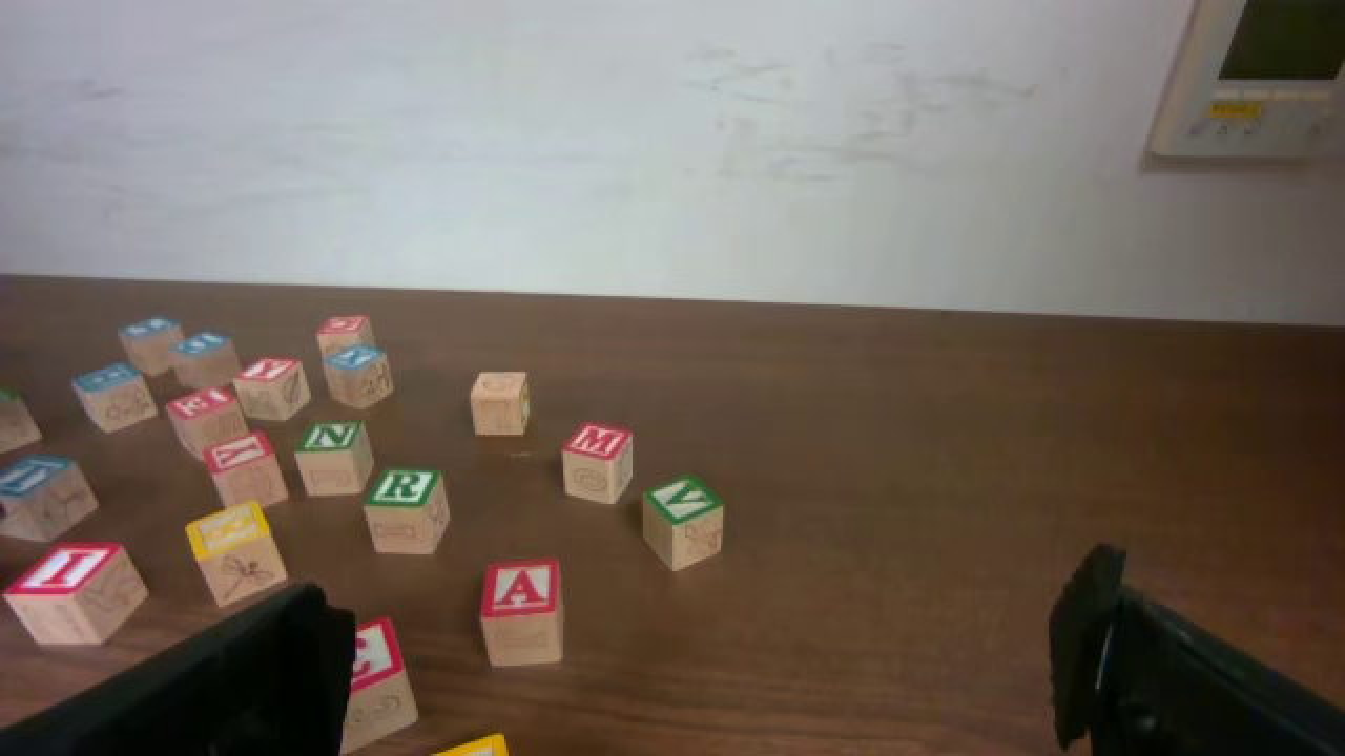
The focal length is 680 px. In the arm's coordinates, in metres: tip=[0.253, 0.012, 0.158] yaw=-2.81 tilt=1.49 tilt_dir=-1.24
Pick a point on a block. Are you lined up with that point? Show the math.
Block: pixel (76, 597)
Going straight down, the gripper lands: below the image
Offset right in the image ≈ -0.246 m
Offset up in the image ≈ 0.132 m
Image right, in the arm's axes = (cos(yaw), sin(yaw)) = (cos(-2.81), sin(-2.81)) = (-0.946, -0.326)
Image up, in the arm's axes = (-sin(yaw), cos(yaw)) = (0.326, -0.946)
Move = offset right × image right + offset up × image up = -0.246 × (-0.946, -0.326) + 0.132 × (0.326, -0.946) = (0.276, -0.045) m
Goal = tip + move = (0.253, 0.012) + (0.276, -0.045) = (0.529, -0.033) m
Length of the move = √(0.276² + (-0.045)²) = 0.280 m
Lined up (within 0.02 m)? 0.280 ≥ 0.02, so no
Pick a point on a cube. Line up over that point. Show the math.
Cube: pixel (232, 538)
Going straight down, the gripper lands: below the image
Offset right in the image ≈ -0.200 m
Offset up in the image ≈ 0.166 m
Image right, in the arm's axes = (cos(yaw), sin(yaw)) = (cos(-2.81), sin(-2.81)) = (-0.946, -0.326)
Image up, in the arm's axes = (-sin(yaw), cos(yaw)) = (0.326, -0.946)
Move = offset right × image right + offset up × image up = -0.200 × (-0.946, -0.326) + 0.166 × (0.326, -0.946) = (0.243, -0.092) m
Goal = tip + move = (0.253, 0.012) + (0.243, -0.092) = (0.496, -0.080) m
Length of the move = √(0.243² + (-0.092)²) = 0.260 m
Lined up before the move (within 0.02 m)? 0.260 ≥ 0.02, so no
